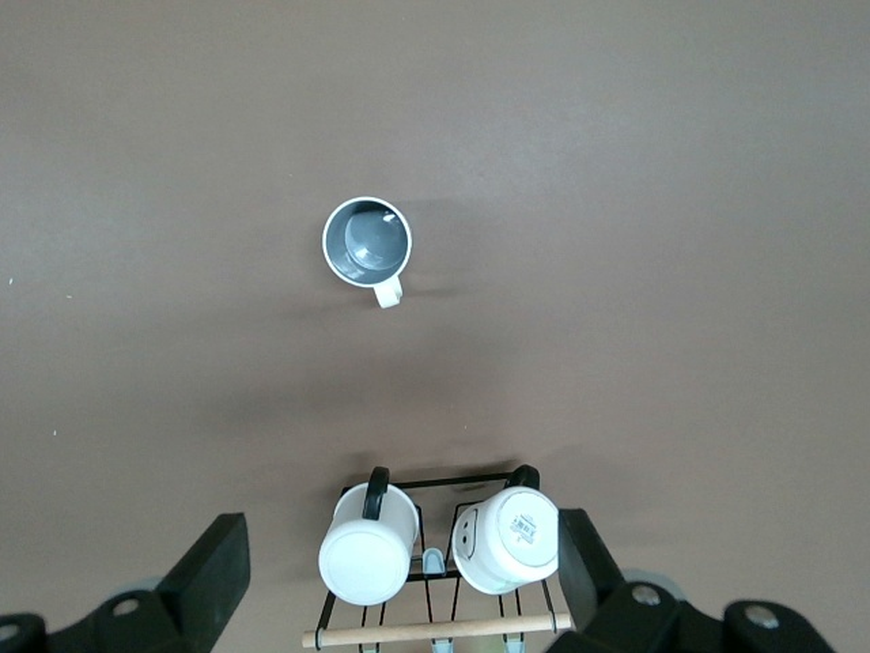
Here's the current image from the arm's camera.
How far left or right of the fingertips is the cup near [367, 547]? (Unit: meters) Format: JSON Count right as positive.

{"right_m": -0.052}

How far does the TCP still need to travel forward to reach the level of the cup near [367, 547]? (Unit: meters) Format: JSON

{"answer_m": 0.307}

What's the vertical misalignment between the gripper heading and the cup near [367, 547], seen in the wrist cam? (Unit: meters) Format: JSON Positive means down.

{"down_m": 0.181}

